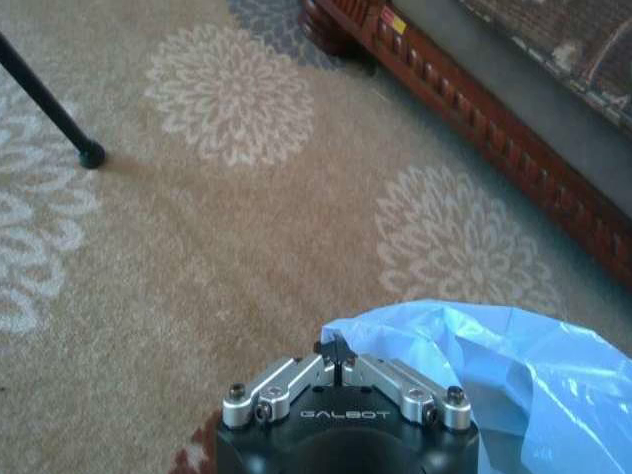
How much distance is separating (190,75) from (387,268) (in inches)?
18.19

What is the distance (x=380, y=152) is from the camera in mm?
717

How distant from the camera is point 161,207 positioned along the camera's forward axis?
480 millimetres

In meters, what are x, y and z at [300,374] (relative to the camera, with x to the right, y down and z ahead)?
(-0.007, 0.045, 0.143)

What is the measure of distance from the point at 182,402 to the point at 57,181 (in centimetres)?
28.8

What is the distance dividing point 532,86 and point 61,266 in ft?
2.55

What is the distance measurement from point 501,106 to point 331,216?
1.253ft

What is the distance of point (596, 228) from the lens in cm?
62.0

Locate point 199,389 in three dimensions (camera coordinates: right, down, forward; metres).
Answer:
(-0.139, 0.136, 0.387)

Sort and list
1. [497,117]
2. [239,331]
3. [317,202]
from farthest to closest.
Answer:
[497,117], [317,202], [239,331]

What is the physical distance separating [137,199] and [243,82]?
30.1 cm

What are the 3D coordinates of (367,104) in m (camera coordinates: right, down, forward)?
(0.124, -0.239, 0.786)

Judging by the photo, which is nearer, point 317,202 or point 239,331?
point 239,331

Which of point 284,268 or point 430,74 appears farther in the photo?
point 430,74

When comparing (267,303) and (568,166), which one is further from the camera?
(568,166)

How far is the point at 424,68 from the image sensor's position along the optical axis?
0.68 metres

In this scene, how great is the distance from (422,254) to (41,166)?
0.61 m

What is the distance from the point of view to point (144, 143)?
52.1 centimetres

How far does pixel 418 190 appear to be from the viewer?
2.294 ft

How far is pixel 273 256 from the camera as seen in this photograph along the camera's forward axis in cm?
50.9

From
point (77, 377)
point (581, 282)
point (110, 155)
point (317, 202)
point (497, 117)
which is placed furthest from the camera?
point (581, 282)

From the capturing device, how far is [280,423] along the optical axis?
121 millimetres

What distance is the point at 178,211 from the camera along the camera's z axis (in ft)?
1.60
